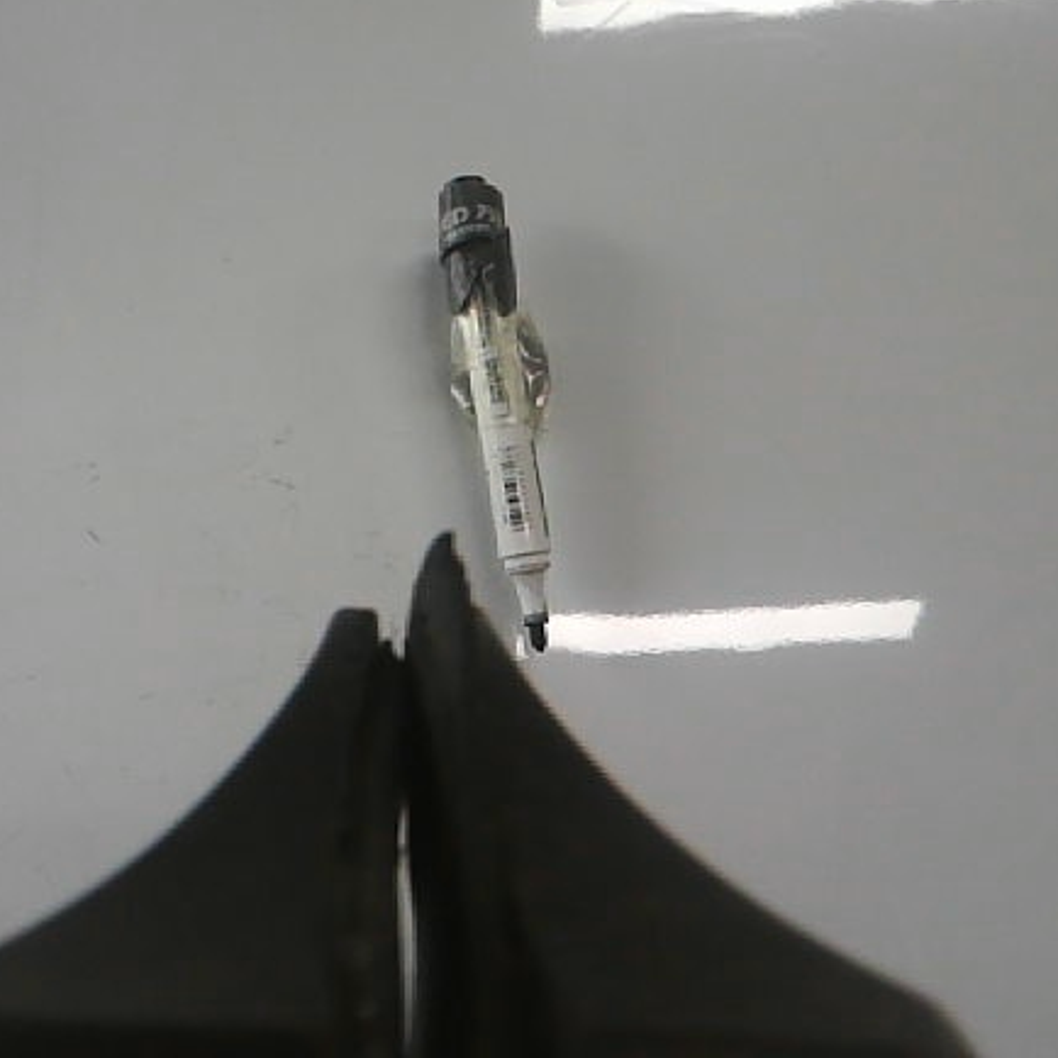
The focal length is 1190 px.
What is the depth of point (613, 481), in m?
0.349
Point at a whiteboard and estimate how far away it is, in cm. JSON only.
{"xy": [1, 254], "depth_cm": 37.3}
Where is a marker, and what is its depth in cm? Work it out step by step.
Pixel: (498, 410)
Edges: (479, 177), (528, 647)
Size in the image = sqrt((528 - 479)**2 + (647 - 177)**2) = 473 px
True size ~ 13.5 cm
Distance from the camera = focal length * true size / size in the image = 1190 * 13.5 / 473 = 34.0 cm
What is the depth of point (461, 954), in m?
0.076
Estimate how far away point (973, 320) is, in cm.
35.6
